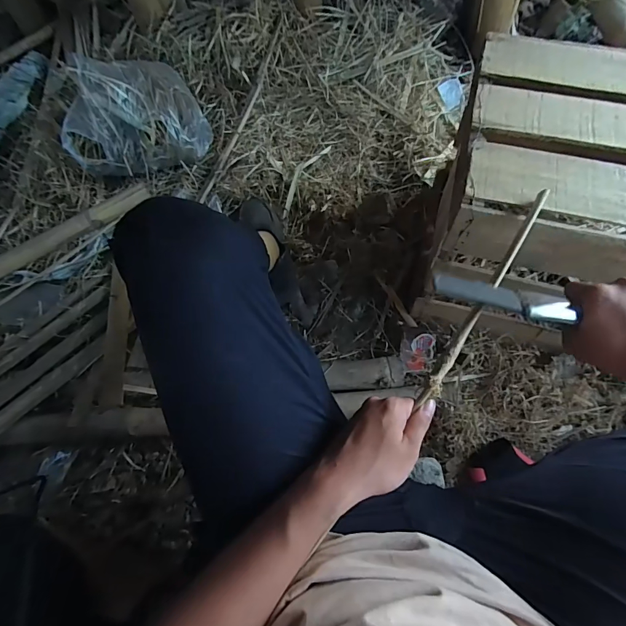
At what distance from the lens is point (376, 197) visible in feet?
2.87

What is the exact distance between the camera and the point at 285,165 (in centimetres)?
92.0

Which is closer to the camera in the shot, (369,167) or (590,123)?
(590,123)

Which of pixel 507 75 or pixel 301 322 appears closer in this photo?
pixel 507 75

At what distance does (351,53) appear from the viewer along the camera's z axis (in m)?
1.06

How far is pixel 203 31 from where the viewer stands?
1.03m

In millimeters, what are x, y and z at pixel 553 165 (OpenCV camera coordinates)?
(301, -186, 488)

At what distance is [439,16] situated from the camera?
111.8cm

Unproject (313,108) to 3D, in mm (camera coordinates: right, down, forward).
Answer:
(1, -533, 1014)

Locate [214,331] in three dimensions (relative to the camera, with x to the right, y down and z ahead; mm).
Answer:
(-91, 17, 358)

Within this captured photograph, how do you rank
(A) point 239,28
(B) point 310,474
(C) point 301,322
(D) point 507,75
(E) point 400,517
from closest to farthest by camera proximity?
1. (B) point 310,474
2. (E) point 400,517
3. (D) point 507,75
4. (C) point 301,322
5. (A) point 239,28

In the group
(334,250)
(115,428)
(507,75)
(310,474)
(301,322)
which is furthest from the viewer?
(334,250)

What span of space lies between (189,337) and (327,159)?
74.2 cm

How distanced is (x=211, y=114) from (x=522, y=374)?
0.94 meters

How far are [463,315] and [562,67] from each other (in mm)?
404

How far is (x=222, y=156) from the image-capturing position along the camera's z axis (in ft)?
3.05

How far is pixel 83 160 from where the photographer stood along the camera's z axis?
856mm

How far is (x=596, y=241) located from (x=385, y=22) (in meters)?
0.92

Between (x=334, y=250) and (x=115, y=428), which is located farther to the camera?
(x=334, y=250)

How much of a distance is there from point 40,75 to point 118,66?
1.662ft

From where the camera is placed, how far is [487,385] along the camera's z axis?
2.273ft

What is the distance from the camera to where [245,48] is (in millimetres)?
1028

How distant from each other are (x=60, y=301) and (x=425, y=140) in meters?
0.90
